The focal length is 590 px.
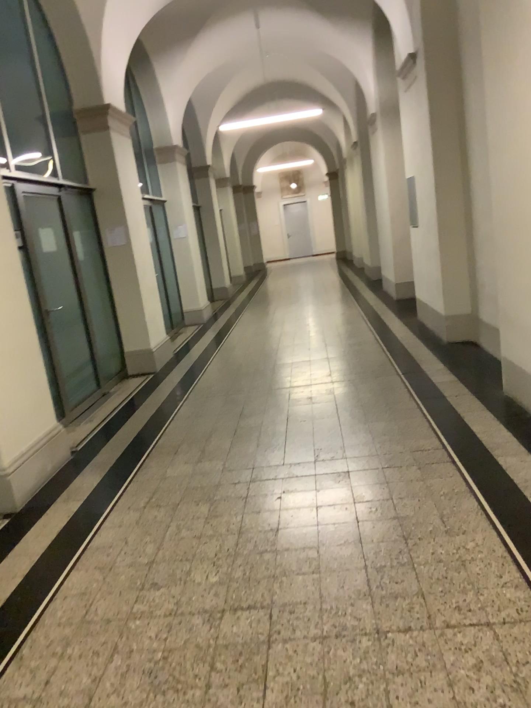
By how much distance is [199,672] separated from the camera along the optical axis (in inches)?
81.4

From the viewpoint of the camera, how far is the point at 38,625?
2.44 meters

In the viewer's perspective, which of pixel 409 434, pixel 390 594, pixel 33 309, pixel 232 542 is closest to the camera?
pixel 390 594

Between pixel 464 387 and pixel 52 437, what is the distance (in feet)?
10.3

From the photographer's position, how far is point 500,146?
3.91 metres

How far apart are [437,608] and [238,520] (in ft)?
3.92

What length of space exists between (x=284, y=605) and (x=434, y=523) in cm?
88

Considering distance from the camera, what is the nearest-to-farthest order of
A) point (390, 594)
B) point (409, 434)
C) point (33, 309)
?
point (390, 594) → point (409, 434) → point (33, 309)

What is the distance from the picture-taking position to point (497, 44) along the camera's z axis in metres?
3.78

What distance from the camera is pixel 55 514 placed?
3.47m

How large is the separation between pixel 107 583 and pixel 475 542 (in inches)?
65.6

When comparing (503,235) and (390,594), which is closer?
(390,594)

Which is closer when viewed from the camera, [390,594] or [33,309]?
[390,594]

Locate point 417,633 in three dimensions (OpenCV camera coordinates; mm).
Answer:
(549, 1028, 2107)

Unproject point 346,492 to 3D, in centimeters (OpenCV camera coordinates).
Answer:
(45, 81, 325)

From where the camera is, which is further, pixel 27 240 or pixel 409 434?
pixel 27 240

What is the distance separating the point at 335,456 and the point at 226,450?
799mm

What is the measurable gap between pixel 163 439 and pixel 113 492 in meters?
0.87

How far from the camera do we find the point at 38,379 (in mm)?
4156

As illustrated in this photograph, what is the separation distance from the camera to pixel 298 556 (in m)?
2.70

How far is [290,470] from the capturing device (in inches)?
144

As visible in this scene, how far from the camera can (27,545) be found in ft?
10.3

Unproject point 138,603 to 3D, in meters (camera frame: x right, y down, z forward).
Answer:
(-0.54, 1.10, 2.51)
